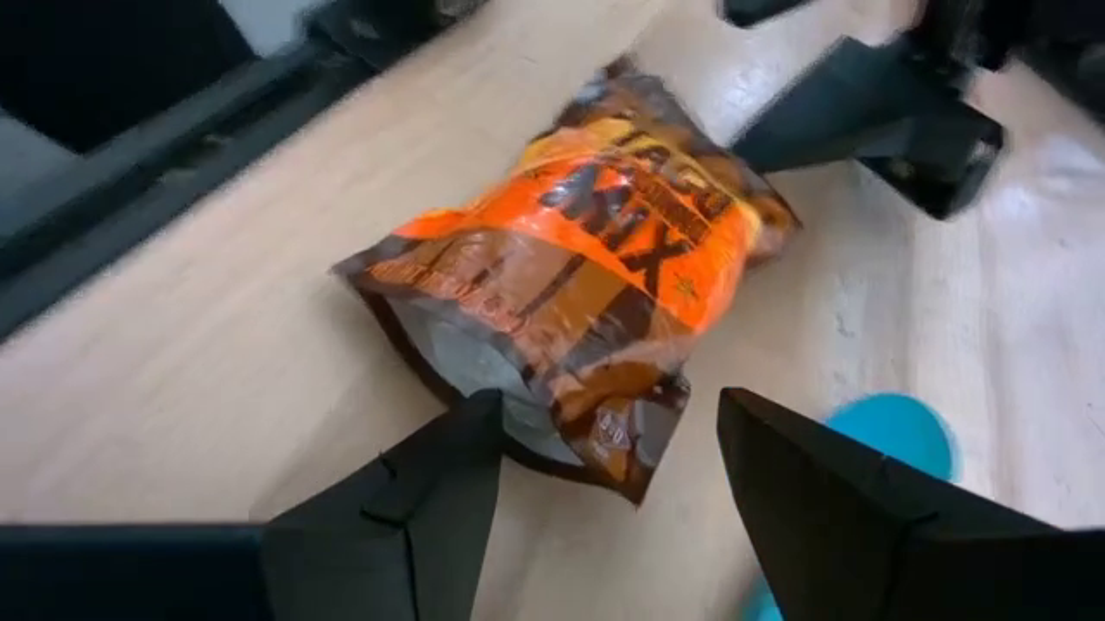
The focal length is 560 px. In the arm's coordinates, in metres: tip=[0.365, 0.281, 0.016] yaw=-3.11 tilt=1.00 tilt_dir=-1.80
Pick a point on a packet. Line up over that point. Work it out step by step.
Packet: pixel (546, 292)
Where the gripper would land: (609, 406)
Offset right in the picture ≈ -0.019 m
Offset up in the picture ≈ 0.014 m
Picture right, in the arm's axes = (cos(yaw), sin(yaw)) = (cos(-3.11), sin(-3.11)) = (-1.000, -0.032)
Picture up, in the arm's axes = (-sin(yaw), cos(yaw)) = (0.032, -1.000)
Move = offset right × picture right + offset up × picture up = -0.019 × (-1.000, -0.032) + 0.014 × (0.032, -1.000) = (0.019, -0.013) m
New position = tip + move = (0.365, 0.281) + (0.019, -0.013) = (0.384, 0.268) m
Distance to move = √(0.019² + (-0.013)²) = 0.023 m
Lined up before moving (within 0.02 m)? 0.023 ≥ 0.02, so no
